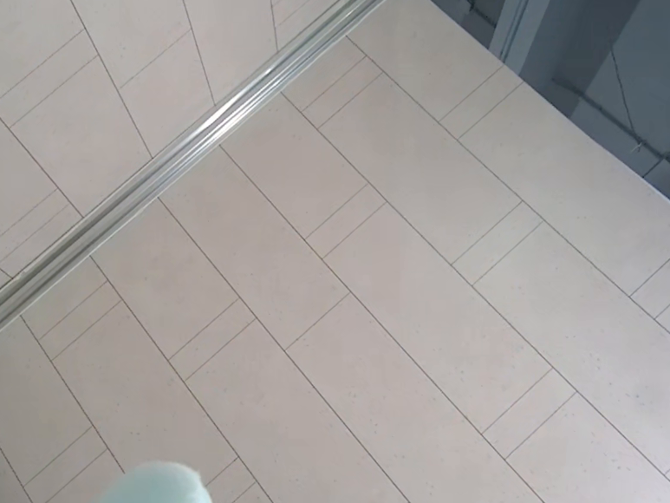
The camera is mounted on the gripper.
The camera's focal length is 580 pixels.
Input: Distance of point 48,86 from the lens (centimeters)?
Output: 64cm
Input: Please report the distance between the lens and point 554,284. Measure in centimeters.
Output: 82cm
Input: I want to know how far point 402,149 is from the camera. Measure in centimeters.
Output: 90cm
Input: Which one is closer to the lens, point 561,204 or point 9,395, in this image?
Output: point 9,395
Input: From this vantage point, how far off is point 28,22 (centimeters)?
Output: 58cm
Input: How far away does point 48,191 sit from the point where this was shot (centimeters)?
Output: 73cm
